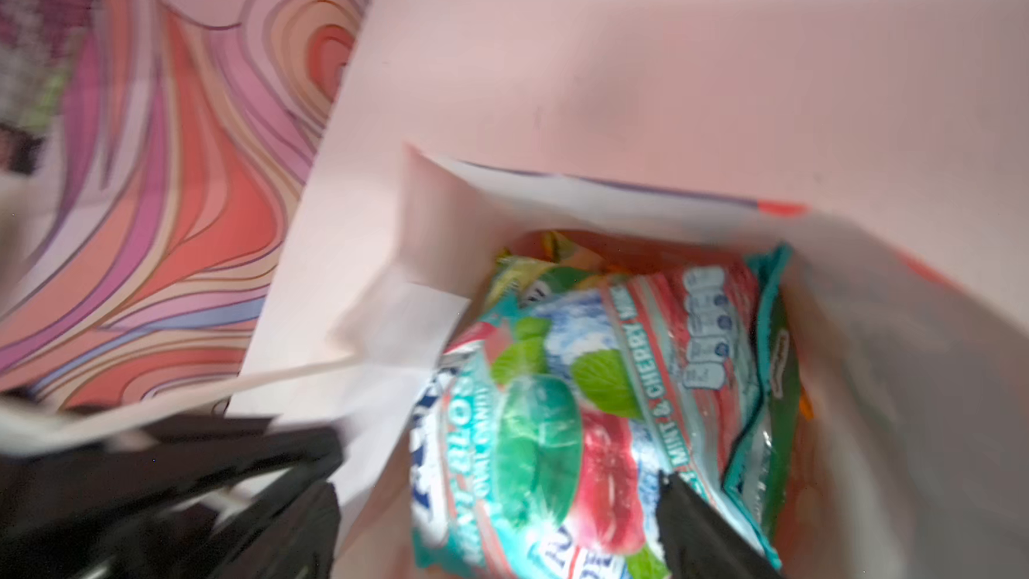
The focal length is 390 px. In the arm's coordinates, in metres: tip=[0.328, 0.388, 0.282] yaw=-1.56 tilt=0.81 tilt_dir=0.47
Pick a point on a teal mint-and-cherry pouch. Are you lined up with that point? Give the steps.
Teal mint-and-cherry pouch: at (590, 414)
Where the gripper would land if lowered vertically: (542, 465)
Offset right in the picture ≈ 0.017 m
Offset up in the picture ≈ 0.016 m
Picture right, in the arm's axes = (cos(yaw), sin(yaw)) = (cos(-1.56), sin(-1.56)) = (0.011, -1.000)
Picture up, in the arm's axes = (-sin(yaw), cos(yaw)) = (1.000, 0.011)
Move = offset right × picture right + offset up × picture up = 0.017 × (0.011, -1.000) + 0.016 × (1.000, 0.011) = (0.016, -0.017) m
Target = tip + move = (0.328, 0.388) + (0.016, -0.017) = (0.344, 0.371) m
Length of the move = √(0.016² + (-0.017)²) = 0.023 m
Lined up (within 0.02 m)? 0.023 ≥ 0.02, so no
